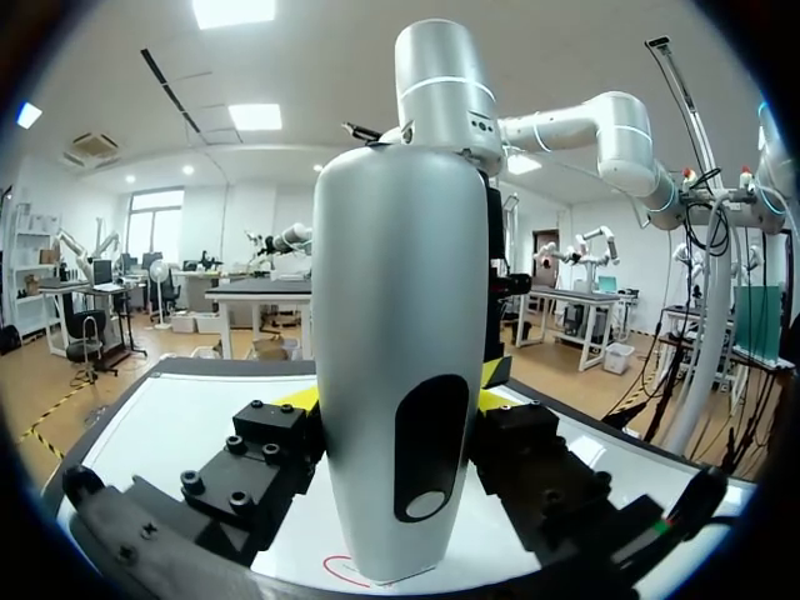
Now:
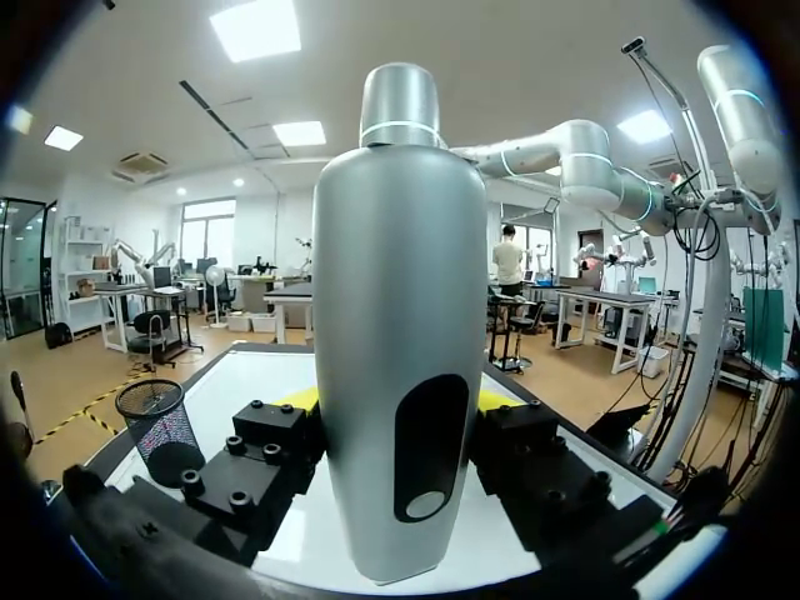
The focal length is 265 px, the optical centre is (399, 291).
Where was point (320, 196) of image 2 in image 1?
moved
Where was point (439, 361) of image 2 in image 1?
moved
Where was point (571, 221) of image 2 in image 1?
[527, 221]
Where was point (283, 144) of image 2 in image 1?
[236, 128]
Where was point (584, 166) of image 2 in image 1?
[628, 141]
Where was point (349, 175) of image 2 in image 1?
moved
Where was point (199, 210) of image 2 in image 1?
[147, 200]
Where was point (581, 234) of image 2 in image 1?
[536, 233]
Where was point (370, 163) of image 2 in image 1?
moved
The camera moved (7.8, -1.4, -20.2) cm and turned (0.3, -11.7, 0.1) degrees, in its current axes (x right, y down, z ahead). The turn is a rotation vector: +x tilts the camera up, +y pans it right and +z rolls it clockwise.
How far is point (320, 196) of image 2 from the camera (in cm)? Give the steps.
Same point in image 1: it moved, so can't triangulate
Depth ≈ 7.5 cm
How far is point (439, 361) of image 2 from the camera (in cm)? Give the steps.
Same point in image 1: it moved, so can't triangulate
Depth ≈ 7.1 cm
